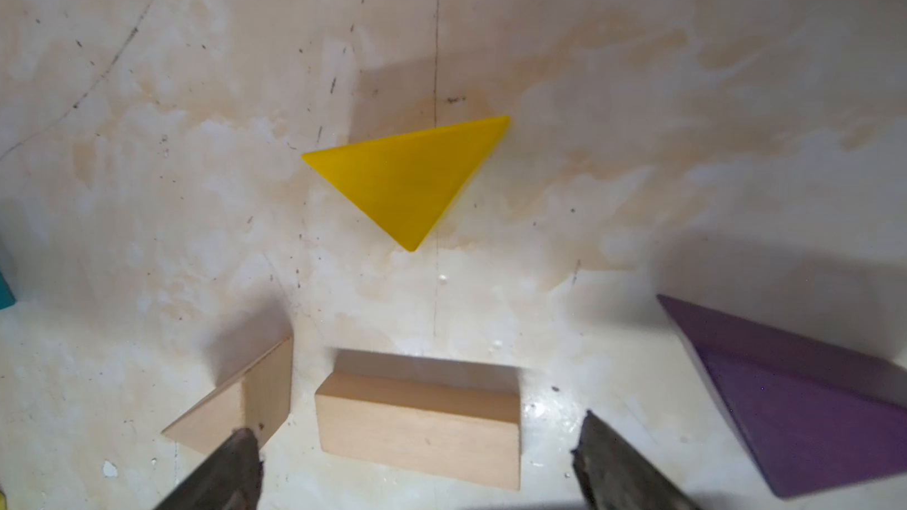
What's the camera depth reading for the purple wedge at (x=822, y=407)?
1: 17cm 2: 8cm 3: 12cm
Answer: 2
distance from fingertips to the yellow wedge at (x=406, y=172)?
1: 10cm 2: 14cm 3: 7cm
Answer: 3
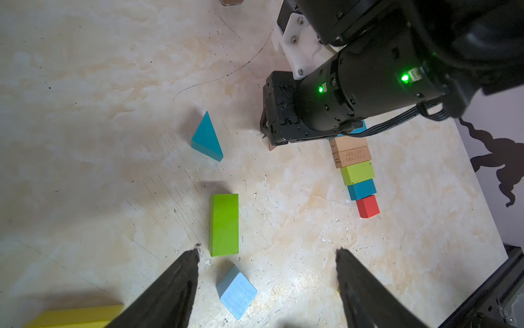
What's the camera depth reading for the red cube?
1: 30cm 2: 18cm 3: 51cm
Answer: 1
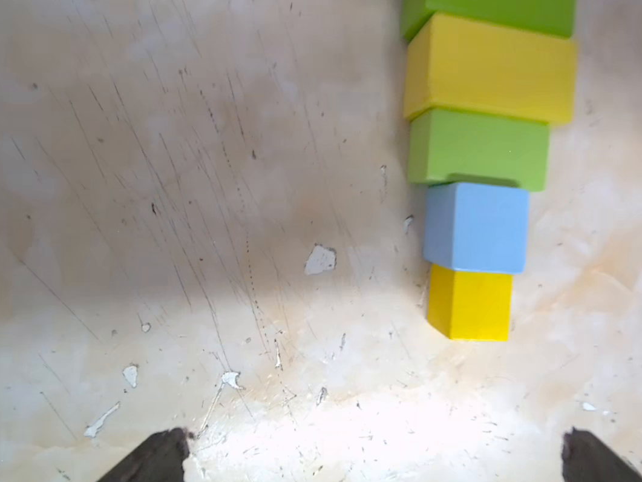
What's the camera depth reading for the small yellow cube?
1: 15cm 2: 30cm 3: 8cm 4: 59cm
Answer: 1
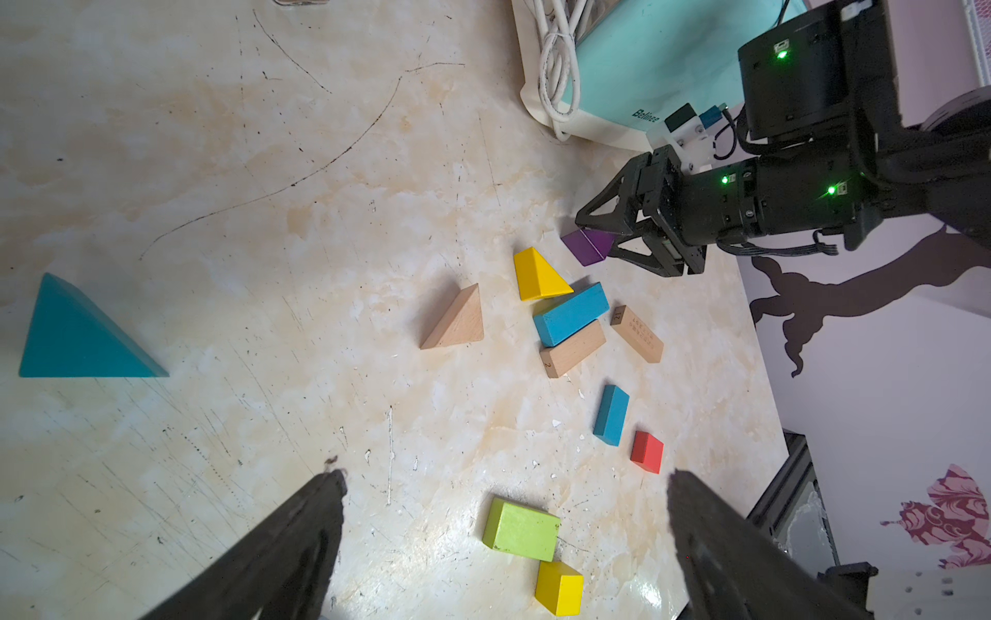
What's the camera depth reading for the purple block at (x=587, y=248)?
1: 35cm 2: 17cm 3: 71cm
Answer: 1
